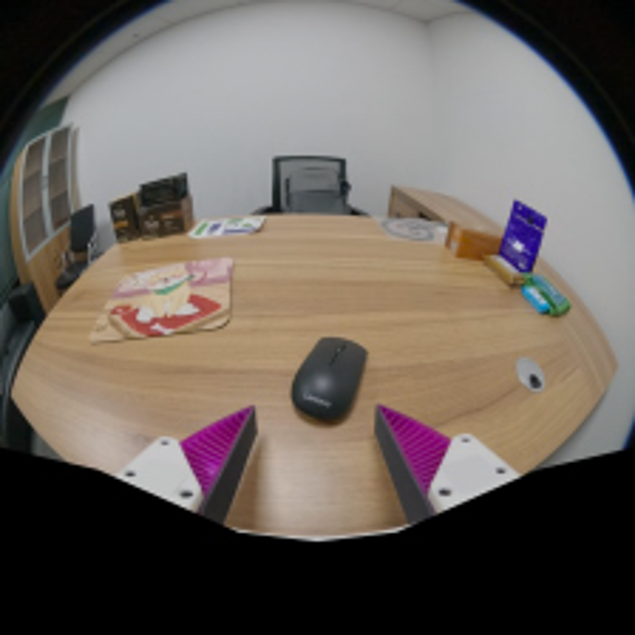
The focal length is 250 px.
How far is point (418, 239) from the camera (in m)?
0.593
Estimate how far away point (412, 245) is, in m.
0.562
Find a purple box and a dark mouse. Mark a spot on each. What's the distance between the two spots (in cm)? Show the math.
Purple box: at (520, 242), depth ≈ 47.8 cm
Dark mouse: at (324, 386), depth ≈ 21.7 cm
Gap across the image ≈ 60.5 cm
Depth gap = 47.8 − 21.7 = 26.1 cm
Distance = √(gap across the image² + depth gap²) = √(60.5² + 26.1²) = 65.9 cm
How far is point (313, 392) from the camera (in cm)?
21.4
